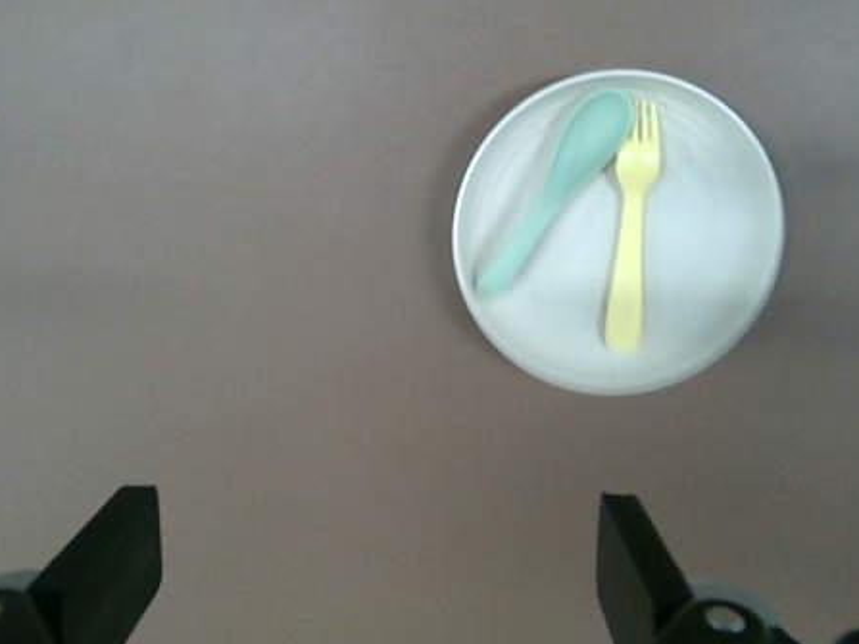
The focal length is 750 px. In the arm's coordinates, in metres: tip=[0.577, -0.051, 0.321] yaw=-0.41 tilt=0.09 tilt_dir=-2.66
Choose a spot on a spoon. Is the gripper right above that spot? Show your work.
Spoon: pixel (554, 191)
Going straight down, the gripper lands at: (439, 270)
Error right in the image: about 0.070 m
Error up in the image: about 0.050 m
Image right, in the arm's axes = (cos(yaw), sin(yaw)) = (cos(-0.41), sin(-0.41)) = (0.917, -0.399)
Image up, in the arm's axes = (-sin(yaw), cos(yaw)) = (0.399, 0.917)
Move = error right * image right + error up * image up = 0.070 * (0.917, -0.399) + 0.050 * (0.399, 0.917) = (0.084, 0.018) m
Goal = tip + move = (0.577, -0.051) + (0.084, 0.018) = (0.661, -0.033) m
Distance to move = sqrt(0.084^2 + 0.018^2) = 0.086 m
Lined up (within 0.02 m)? 0.086 >= 0.02, so no
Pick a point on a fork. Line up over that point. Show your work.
Fork: pixel (631, 254)
Going straight down, the gripper lands at: (439, 270)
Error right in the image: about 0.119 m
Error up in the image: about 0.009 m
Image right, in the arm's axes = (cos(yaw), sin(yaw)) = (cos(-0.41), sin(-0.41)) = (0.917, -0.399)
Image up, in the arm's axes = (-sin(yaw), cos(yaw)) = (0.399, 0.917)
Move = error right * image right + error up * image up = 0.119 * (0.917, -0.399) + 0.009 * (0.399, 0.917) = (0.113, -0.039) m
Goal = tip + move = (0.577, -0.051) + (0.113, -0.039) = (0.690, -0.090) m
Distance to move = sqrt(0.113^2 + (-0.039)^2) = 0.120 m
Lined up to begin with (within 0.02 m)? 0.120 >= 0.02, so no
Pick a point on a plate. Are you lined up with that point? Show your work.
Plate: pixel (710, 273)
Going straight down, the gripper lands at: (439, 270)
Error right in the image: about 0.167 m
Error up in the image: about -0.004 m
Image right, in the arm's axes = (cos(yaw), sin(yaw)) = (cos(-0.41), sin(-0.41)) = (0.917, -0.399)
Image up, in the arm's axes = (-sin(yaw), cos(yaw)) = (0.399, 0.917)
Move = error right * image right + error up * image up = 0.167 * (0.917, -0.399) + (-0.004) * (0.399, 0.917) = (0.152, -0.070) m
Goal = tip + move = (0.577, -0.051) + (0.152, -0.070) = (0.729, -0.121) m
Distance to move = sqrt(0.152^2 + (-0.070)^2) = 0.167 m
Lined up (within 0.02 m)? 0.167 >= 0.02, so no
